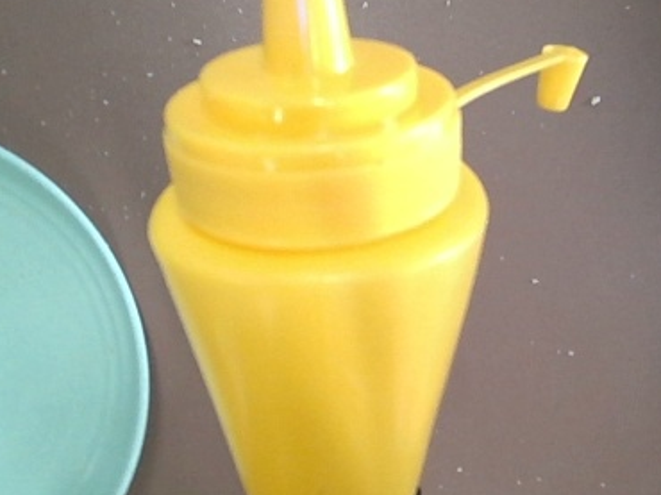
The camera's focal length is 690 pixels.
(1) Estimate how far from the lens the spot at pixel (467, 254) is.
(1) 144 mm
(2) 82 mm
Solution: 2
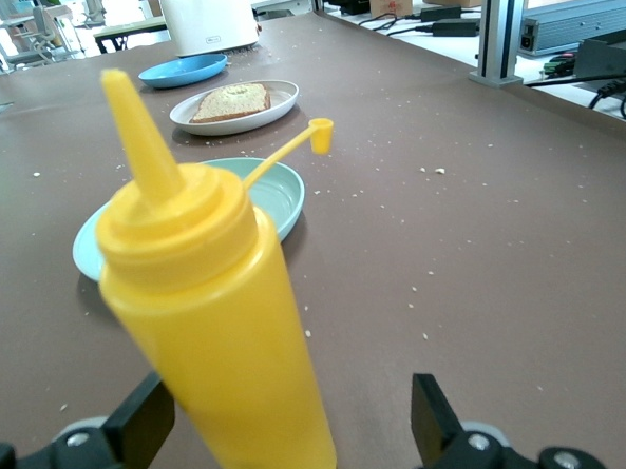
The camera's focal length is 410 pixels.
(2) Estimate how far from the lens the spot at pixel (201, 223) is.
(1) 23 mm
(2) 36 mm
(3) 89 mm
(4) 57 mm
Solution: 3
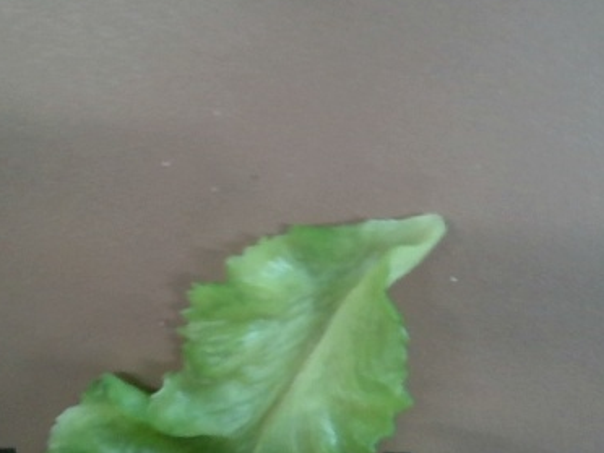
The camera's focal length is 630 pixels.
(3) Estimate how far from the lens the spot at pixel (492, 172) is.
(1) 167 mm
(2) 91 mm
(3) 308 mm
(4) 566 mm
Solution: 1
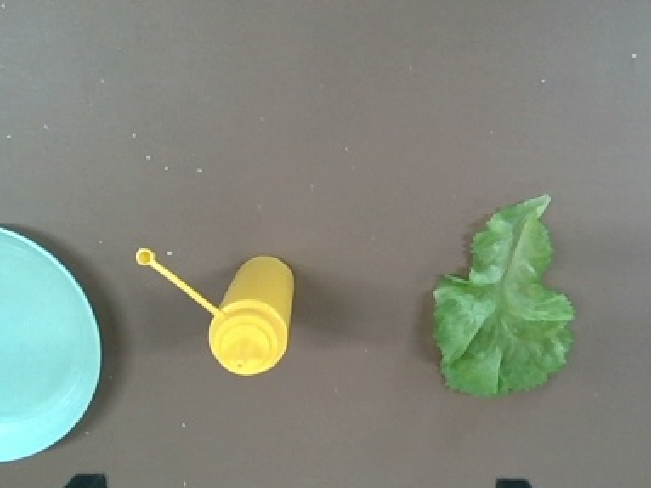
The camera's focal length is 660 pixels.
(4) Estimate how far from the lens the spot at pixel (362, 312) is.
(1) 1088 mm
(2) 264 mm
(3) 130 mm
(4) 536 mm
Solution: 4
